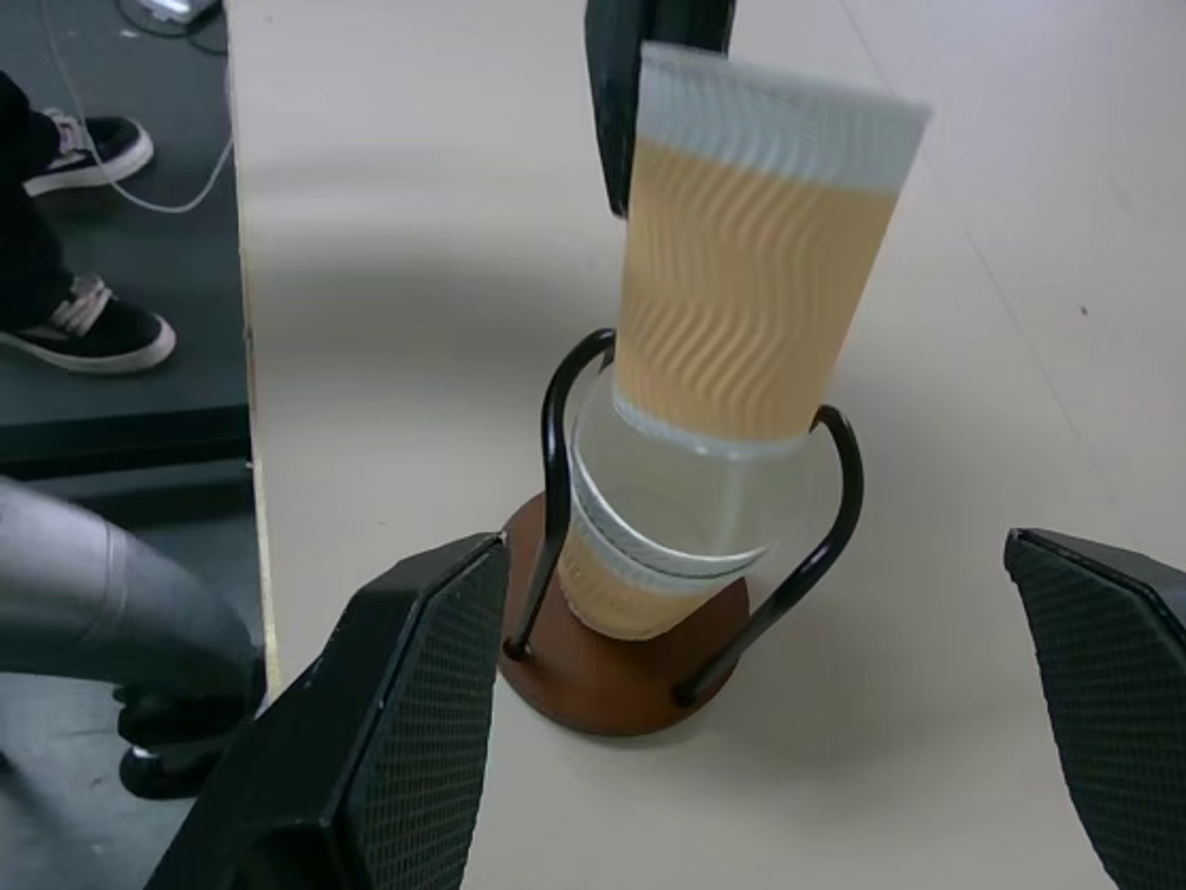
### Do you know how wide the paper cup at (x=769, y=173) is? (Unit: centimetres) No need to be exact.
Something like 6 centimetres.

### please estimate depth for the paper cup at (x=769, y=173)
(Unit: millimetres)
Its depth is about 169 millimetres.

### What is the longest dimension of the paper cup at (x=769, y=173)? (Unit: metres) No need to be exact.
Roughly 0.09 metres.

